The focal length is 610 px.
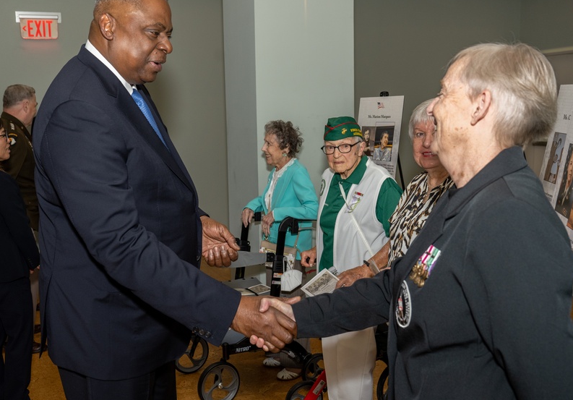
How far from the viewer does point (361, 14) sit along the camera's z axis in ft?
27.7

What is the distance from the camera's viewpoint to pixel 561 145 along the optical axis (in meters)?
3.05

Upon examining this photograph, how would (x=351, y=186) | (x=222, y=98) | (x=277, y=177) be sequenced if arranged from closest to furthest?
(x=351, y=186)
(x=277, y=177)
(x=222, y=98)

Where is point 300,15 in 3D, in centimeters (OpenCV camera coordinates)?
(11, -143, 473)

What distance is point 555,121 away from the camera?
1299 millimetres

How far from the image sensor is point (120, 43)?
1.77 m

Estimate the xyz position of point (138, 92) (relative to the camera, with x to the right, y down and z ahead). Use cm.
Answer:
(-48, -35, 197)

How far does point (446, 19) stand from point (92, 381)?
8.44 m

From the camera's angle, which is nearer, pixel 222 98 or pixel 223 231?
pixel 223 231

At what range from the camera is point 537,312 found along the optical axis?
1.08m

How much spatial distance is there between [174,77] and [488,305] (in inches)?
272

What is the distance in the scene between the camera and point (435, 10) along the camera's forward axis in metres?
8.89

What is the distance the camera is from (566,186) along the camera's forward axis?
2707mm

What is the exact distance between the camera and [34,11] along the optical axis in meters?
6.89

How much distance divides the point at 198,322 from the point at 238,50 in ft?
12.1

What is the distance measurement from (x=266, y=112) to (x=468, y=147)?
356 centimetres

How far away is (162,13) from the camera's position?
1.83 meters

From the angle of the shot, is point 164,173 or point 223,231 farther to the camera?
point 223,231

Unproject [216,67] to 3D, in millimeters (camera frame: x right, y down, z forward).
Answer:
(-895, -1685, 7746)

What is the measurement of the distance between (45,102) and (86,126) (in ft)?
0.64

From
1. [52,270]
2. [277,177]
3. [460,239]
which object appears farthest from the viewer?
[277,177]

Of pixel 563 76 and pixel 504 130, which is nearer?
pixel 504 130

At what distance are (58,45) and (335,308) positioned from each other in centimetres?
637
